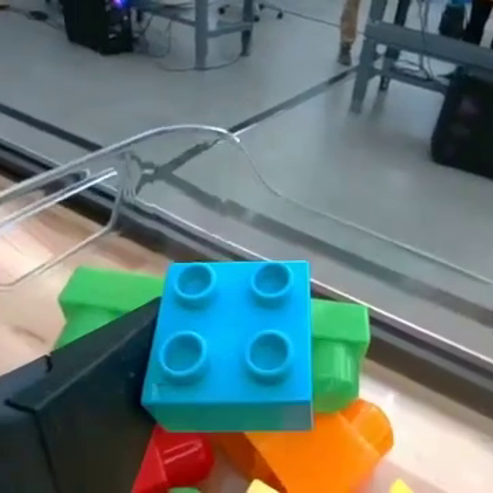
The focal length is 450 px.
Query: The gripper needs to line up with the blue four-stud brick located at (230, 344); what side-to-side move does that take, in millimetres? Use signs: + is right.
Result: -25
